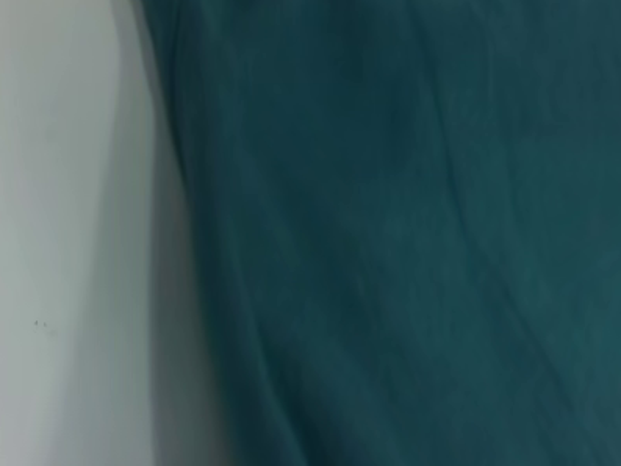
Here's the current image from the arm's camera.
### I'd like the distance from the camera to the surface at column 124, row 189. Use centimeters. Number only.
22.3

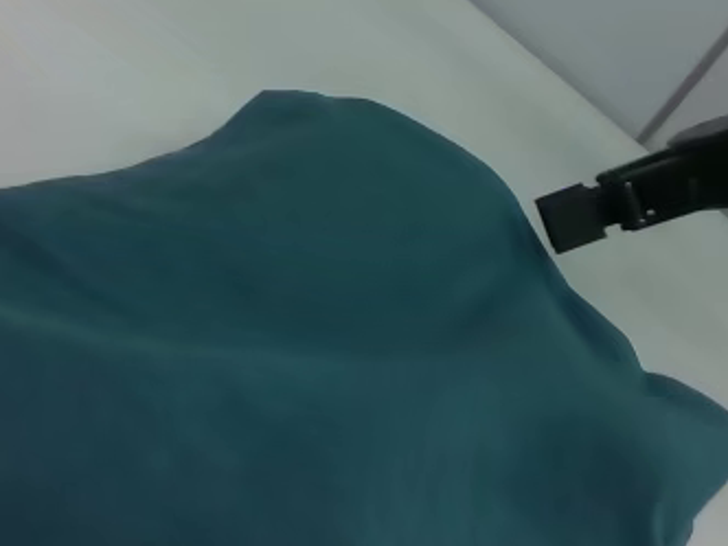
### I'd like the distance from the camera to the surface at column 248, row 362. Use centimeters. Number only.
38.7

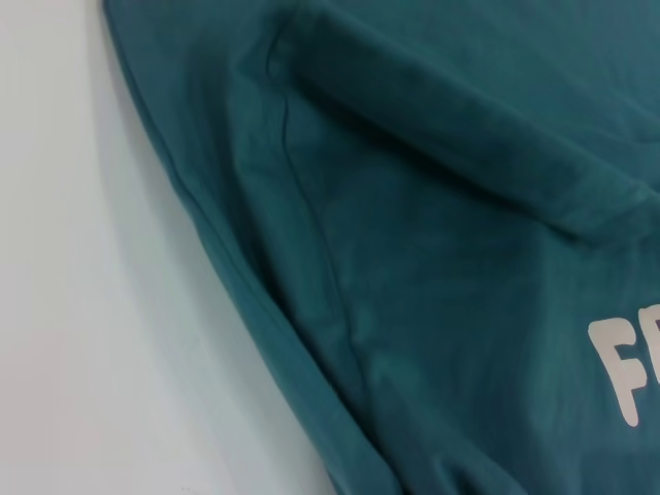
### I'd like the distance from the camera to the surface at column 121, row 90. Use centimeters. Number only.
24.4

